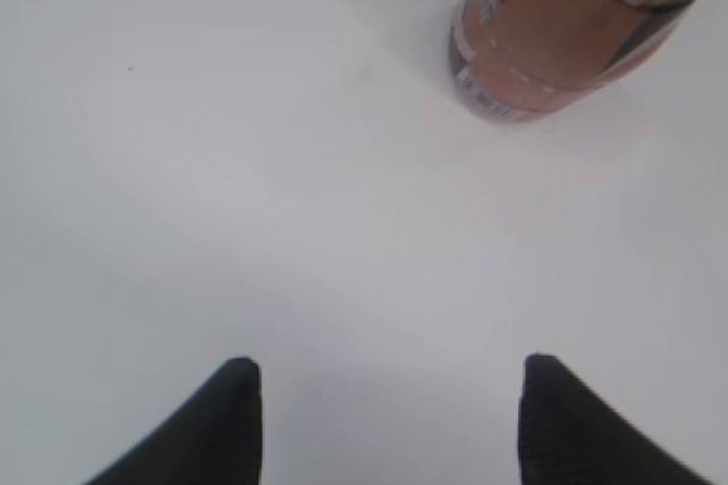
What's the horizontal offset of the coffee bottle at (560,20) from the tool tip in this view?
4.7 centimetres right
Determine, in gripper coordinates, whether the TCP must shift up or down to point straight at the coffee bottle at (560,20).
up
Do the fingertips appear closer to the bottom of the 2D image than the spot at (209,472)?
no
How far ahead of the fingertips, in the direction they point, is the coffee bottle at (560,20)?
9.8 centimetres
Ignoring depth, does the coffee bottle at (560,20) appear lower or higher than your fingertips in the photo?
higher
